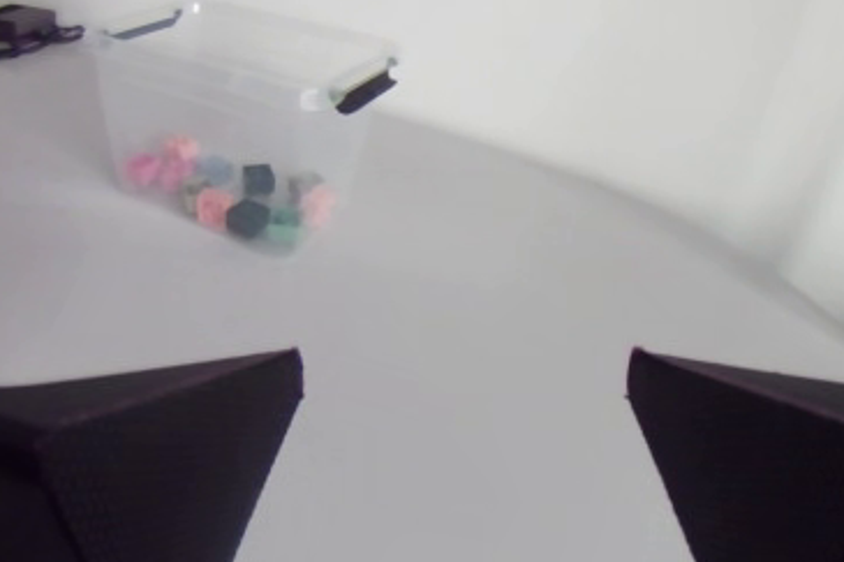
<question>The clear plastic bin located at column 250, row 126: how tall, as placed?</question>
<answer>Roughly 177 mm.</answer>
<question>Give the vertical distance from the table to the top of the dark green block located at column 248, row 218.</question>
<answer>Roughly 48 mm.</answer>
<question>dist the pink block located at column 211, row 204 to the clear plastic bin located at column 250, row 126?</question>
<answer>Roughly 113 mm.</answer>
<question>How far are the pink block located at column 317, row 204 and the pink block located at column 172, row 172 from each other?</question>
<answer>Roughly 146 mm.</answer>
